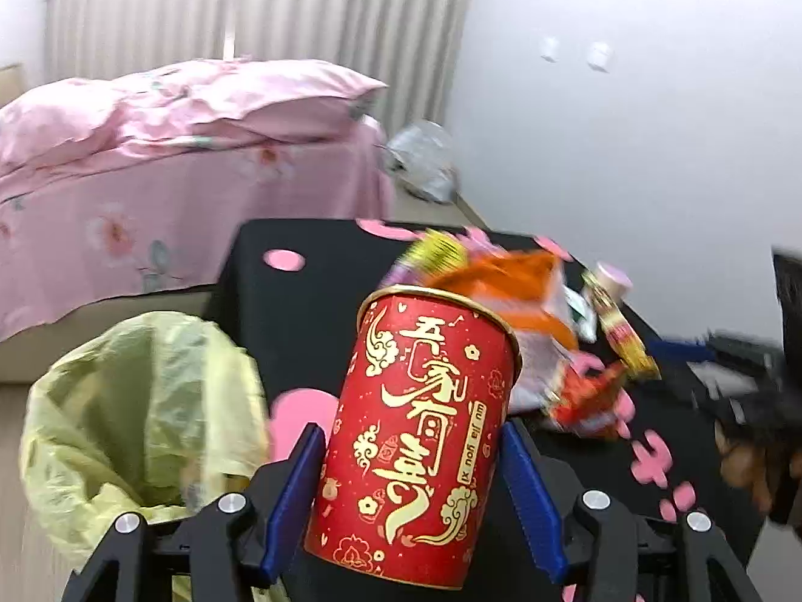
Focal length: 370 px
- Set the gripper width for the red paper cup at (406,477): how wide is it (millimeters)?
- 49 mm.
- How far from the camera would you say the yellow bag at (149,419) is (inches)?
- 9.9 in.
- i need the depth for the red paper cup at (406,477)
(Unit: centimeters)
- 9.5 cm.
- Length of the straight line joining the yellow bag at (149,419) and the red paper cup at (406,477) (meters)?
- 0.270 m.
